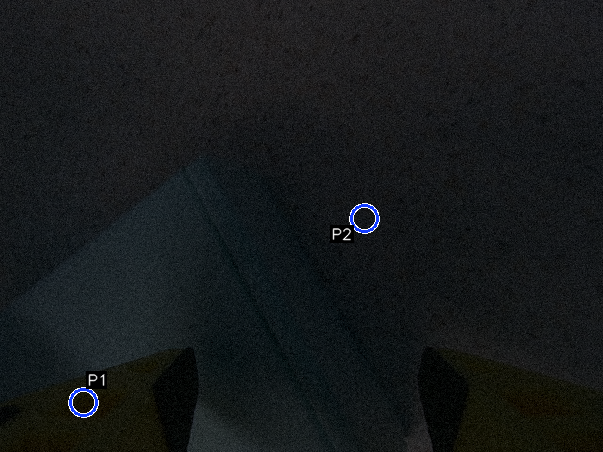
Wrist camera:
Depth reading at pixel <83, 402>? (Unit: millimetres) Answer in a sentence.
Its depth is about 70 millimetres.

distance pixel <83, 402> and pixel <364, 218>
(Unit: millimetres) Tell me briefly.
Just about 93 millimetres.

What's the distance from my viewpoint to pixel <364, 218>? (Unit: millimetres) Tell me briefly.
About 127 millimetres from the camera.

